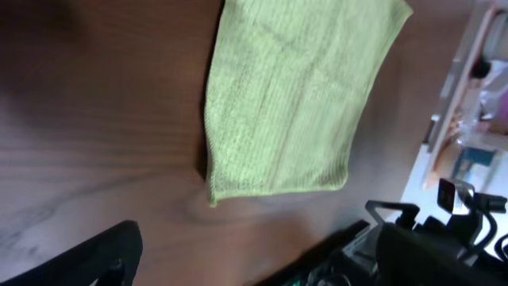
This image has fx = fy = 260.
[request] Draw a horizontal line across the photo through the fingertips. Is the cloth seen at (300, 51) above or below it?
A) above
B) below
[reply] A)
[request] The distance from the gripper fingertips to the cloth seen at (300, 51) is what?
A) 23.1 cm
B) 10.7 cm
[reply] A)
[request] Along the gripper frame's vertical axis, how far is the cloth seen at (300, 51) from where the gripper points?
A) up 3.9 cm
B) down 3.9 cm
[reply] A)
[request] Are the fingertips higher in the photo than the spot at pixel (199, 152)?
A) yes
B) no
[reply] B)
